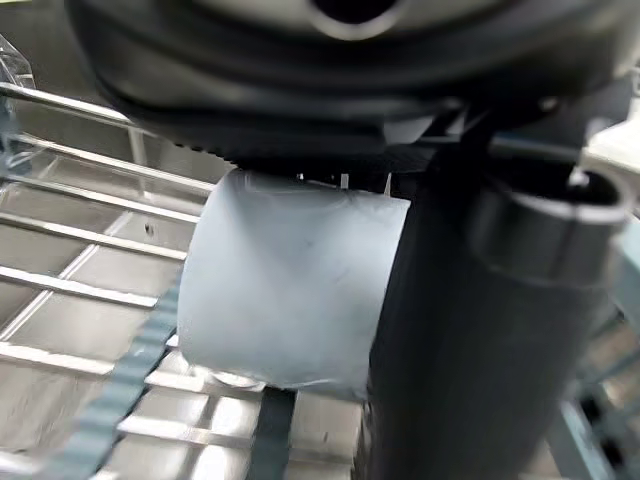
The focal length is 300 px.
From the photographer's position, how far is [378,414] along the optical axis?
6.9cm

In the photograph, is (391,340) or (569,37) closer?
(569,37)

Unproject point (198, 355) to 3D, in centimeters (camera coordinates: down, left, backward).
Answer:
(3.0, 4.1, -8.9)

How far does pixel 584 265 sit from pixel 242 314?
0.250 feet

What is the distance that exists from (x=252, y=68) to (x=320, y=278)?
0.054 meters

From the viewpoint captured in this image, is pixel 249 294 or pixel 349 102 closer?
pixel 349 102

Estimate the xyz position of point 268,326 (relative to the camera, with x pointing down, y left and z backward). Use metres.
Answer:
(0.020, 0.019, -0.084)

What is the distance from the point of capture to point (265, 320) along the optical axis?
8.4 centimetres

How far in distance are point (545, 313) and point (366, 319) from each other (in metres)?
0.045

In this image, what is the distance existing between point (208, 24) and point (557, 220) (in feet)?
0.174

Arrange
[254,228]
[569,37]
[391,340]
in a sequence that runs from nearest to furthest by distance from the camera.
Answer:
[569,37] < [391,340] < [254,228]

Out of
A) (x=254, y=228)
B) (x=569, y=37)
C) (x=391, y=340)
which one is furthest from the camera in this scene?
(x=254, y=228)

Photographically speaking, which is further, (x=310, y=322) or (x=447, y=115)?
(x=310, y=322)

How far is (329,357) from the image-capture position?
85mm

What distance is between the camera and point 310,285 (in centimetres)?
8.4

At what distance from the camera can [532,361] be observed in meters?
0.049

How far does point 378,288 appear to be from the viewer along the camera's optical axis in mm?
82

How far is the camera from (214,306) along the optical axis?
3.33 inches

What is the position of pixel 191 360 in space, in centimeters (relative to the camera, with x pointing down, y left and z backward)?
(3.2, 4.4, -9.2)

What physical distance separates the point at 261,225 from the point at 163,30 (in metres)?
0.052

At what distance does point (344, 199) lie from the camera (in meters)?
0.090

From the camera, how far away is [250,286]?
84 mm

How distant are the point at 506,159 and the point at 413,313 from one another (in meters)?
0.031
